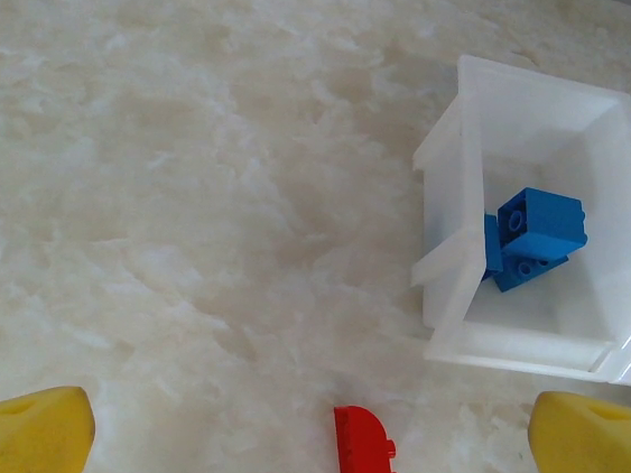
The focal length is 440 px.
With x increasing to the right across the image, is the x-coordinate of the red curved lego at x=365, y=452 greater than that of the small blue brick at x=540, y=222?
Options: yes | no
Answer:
no
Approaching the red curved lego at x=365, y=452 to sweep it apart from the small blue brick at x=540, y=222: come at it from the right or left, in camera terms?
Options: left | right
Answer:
right
